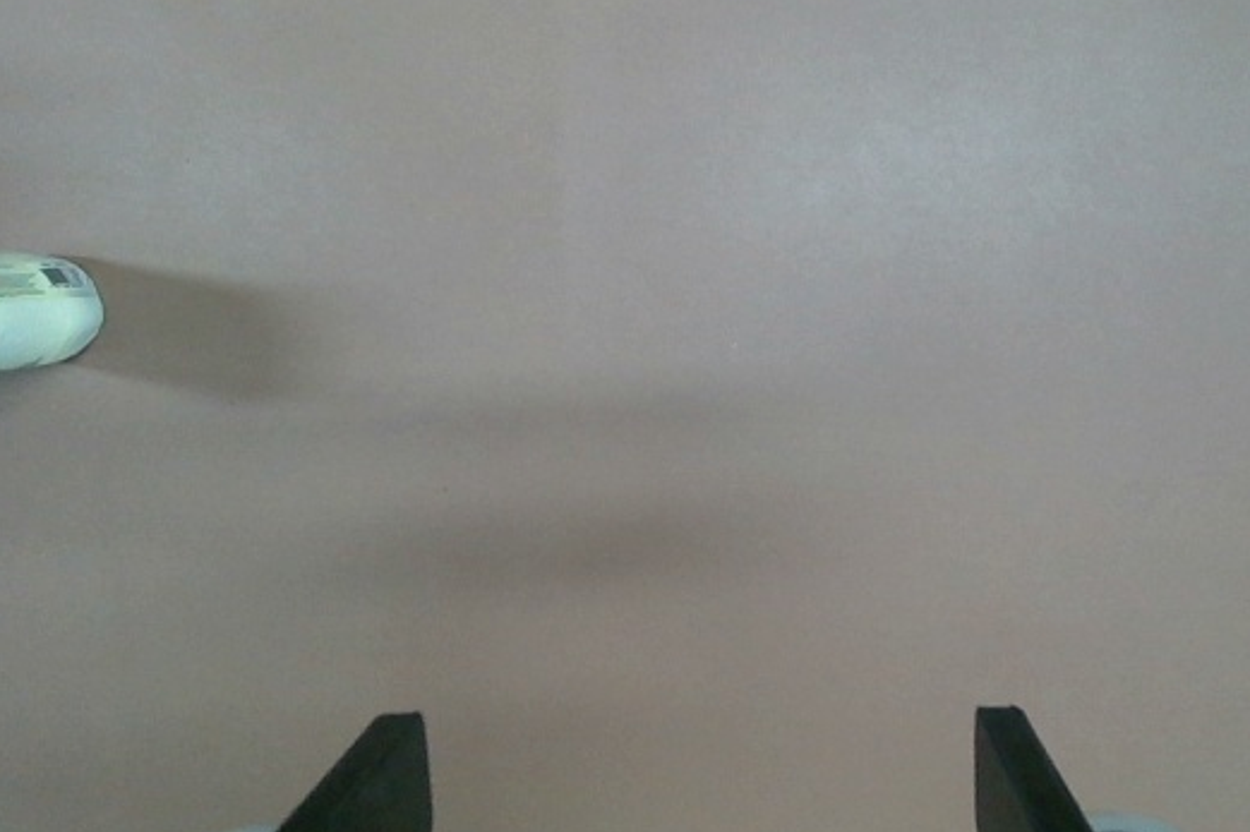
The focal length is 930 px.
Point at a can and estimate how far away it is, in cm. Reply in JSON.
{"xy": [37, 312], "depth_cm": 56.5}
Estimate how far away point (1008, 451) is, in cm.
64.1
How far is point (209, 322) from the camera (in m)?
0.631
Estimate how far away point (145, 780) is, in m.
0.681
